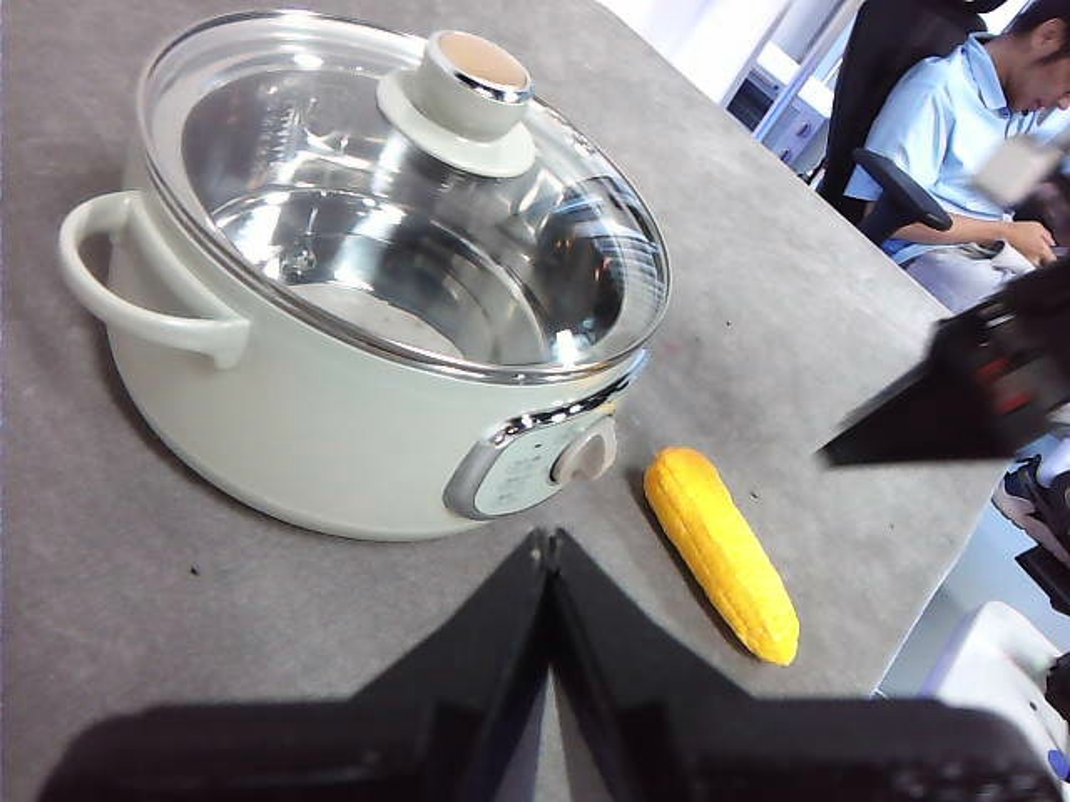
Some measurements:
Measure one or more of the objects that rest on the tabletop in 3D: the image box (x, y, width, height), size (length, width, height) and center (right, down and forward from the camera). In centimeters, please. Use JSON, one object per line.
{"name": "yellow toy vegetable", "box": [644, 448, 155, 217], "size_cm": [13.2, 3.8, 3.1], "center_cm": [10.3, 9.0, 44.0]}

